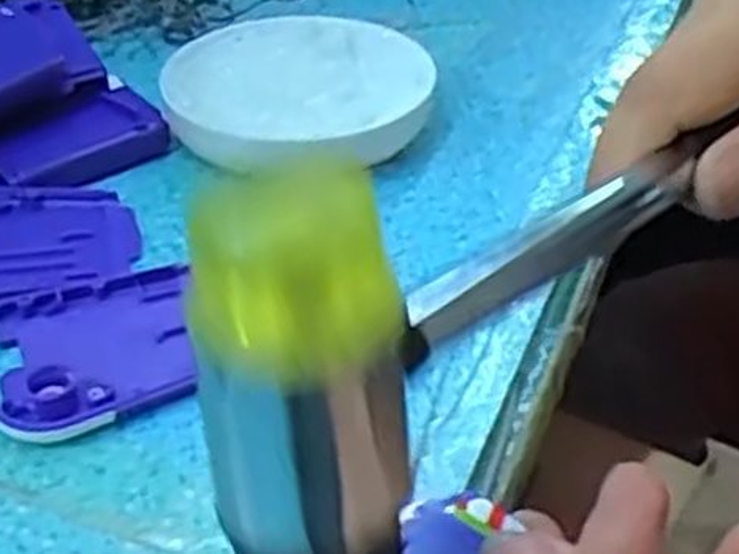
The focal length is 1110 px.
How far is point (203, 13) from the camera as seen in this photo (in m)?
0.45

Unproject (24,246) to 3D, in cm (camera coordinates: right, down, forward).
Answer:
(-10.0, -0.9, 31.9)

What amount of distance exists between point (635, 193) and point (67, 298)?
0.15m

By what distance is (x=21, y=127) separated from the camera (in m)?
0.35

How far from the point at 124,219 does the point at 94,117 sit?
0.05 metres

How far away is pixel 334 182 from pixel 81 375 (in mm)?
124

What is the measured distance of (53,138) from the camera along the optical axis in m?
0.35

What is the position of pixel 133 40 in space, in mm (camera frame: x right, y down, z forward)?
(-95, -95, 439)

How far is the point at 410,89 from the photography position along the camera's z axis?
38.4 centimetres

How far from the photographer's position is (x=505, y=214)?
33.6 cm

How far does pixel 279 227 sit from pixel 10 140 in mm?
208

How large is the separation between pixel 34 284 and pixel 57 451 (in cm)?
6.3

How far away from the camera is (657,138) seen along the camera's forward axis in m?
0.26

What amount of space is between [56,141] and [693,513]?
232mm

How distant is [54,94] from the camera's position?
14.14 inches

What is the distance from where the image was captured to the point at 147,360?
28.1 centimetres

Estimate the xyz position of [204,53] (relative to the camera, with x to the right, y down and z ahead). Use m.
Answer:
(-0.058, -0.079, 0.387)

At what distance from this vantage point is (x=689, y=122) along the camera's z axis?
25.6 cm
